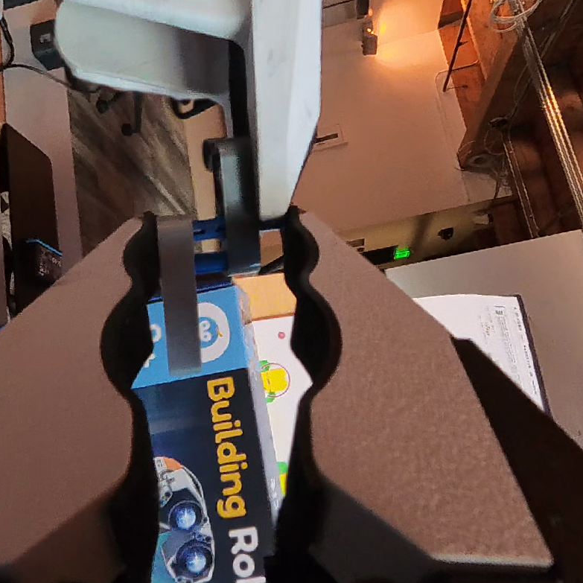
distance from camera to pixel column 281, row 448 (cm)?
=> About 51.9 centimeters
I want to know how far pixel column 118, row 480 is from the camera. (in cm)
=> About 7.1 centimeters
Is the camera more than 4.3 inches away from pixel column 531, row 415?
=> Nope
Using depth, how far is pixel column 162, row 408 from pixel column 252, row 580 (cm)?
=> About 12.2 centimeters
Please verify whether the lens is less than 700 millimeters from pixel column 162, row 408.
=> Yep
